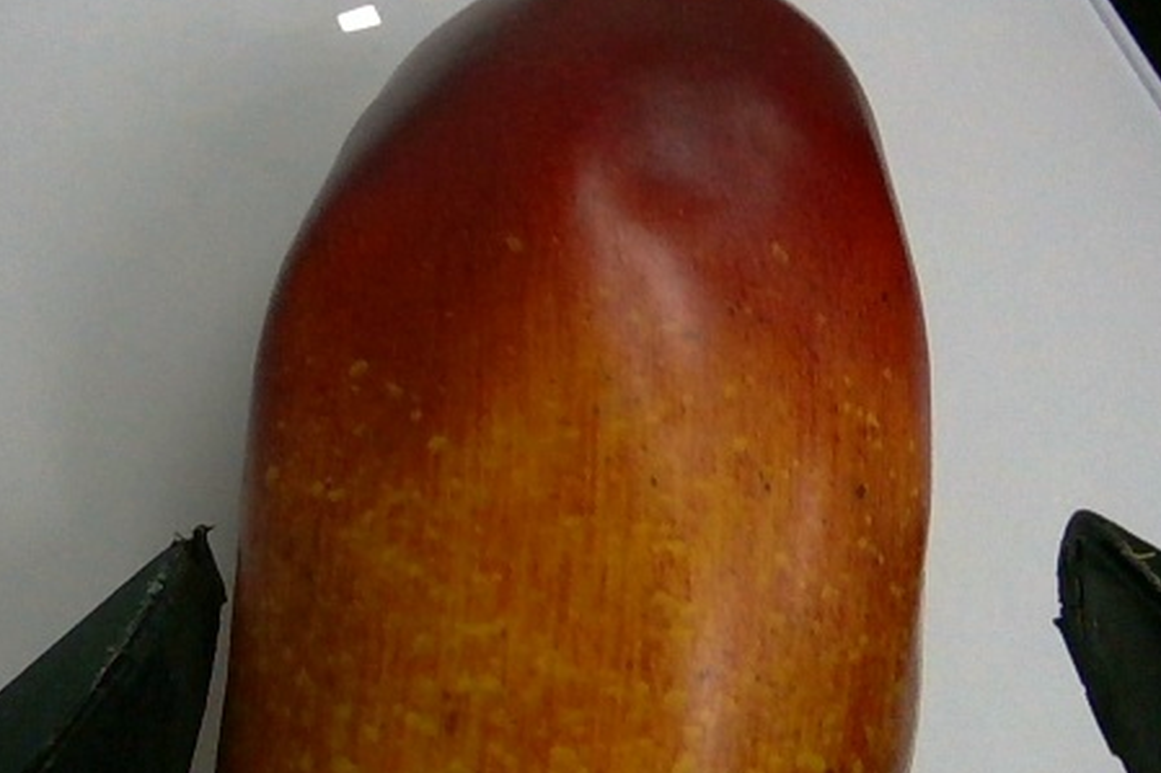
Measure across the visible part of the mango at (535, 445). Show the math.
True span ≈ 5.5 cm
Edges: (251, 428), (930, 469)
Apparent span = √((930 - 251)² + (469 - 428)²) = 680 px
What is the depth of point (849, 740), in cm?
7.4
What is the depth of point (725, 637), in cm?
6.9
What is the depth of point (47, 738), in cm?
7.1
